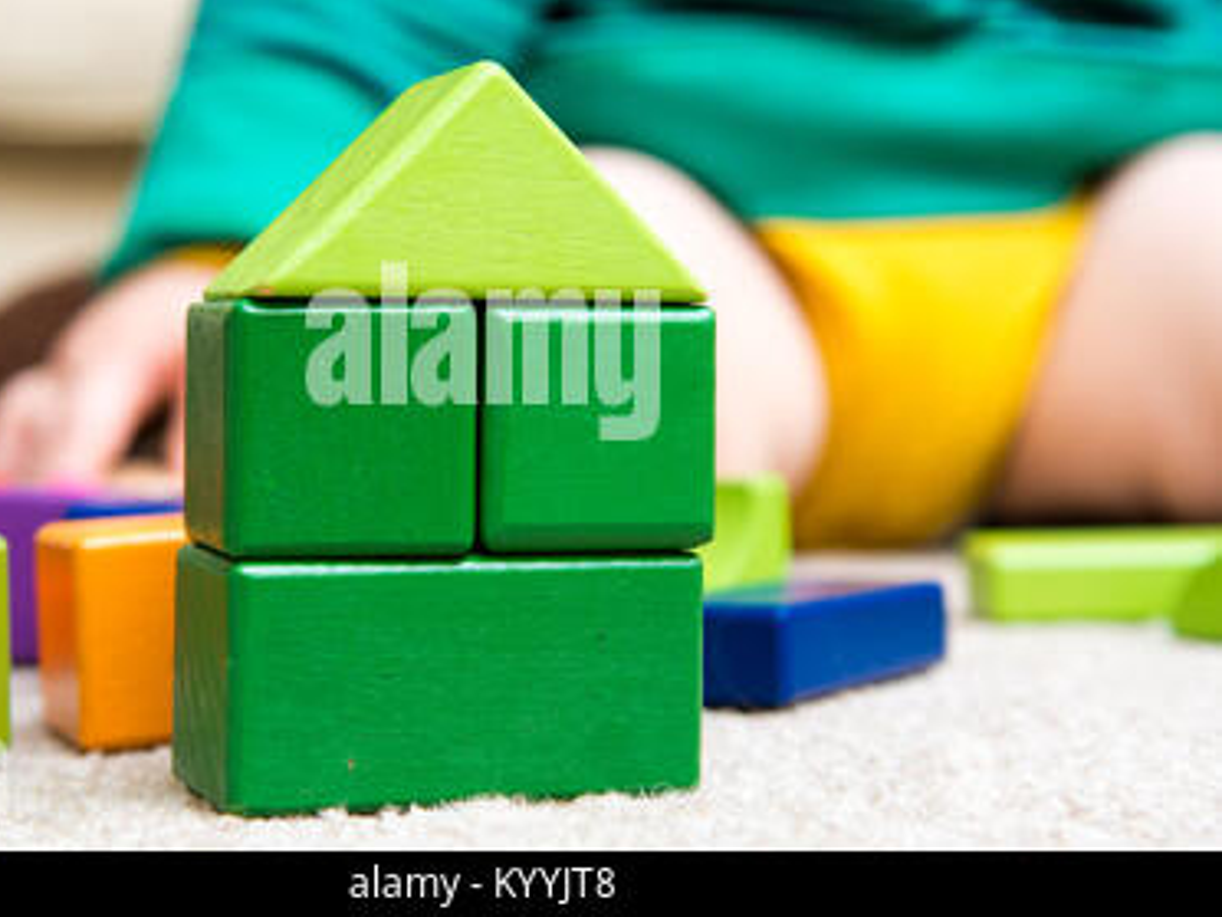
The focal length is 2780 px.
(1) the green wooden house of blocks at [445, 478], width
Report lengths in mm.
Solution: Approximately 62 millimetres.
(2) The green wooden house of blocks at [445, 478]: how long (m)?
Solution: Approximately 0.087 metres.
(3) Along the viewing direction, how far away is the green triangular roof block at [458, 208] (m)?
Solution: Approximately 0.329 metres.
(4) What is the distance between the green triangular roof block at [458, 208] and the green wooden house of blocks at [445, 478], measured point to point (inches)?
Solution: Approximately 1.3 inches.
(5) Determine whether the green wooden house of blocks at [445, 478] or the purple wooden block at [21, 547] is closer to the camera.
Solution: The green wooden house of blocks.
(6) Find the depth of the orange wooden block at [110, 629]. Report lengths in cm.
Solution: Approximately 36.4 centimetres.
